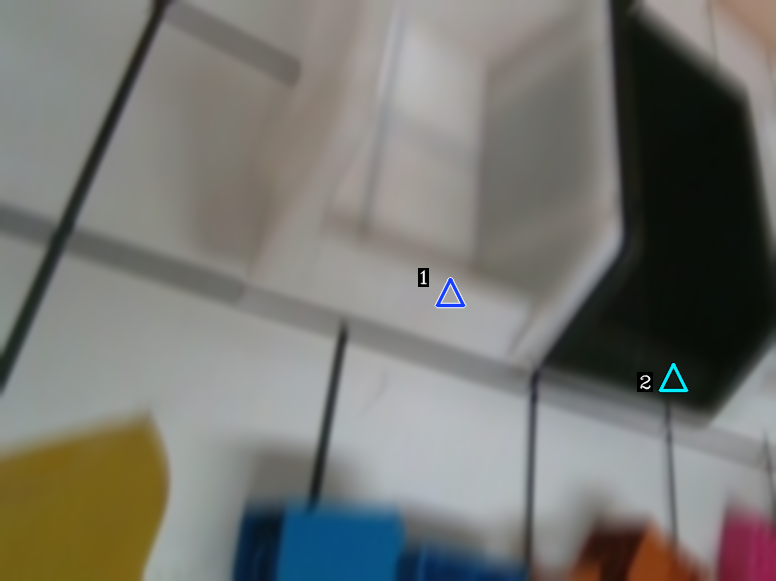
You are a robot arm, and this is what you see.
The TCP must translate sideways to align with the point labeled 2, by 0.09 m to the right.
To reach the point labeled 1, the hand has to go left.
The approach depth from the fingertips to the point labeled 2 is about 0.18 m.
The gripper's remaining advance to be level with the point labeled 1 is 0.13 m.
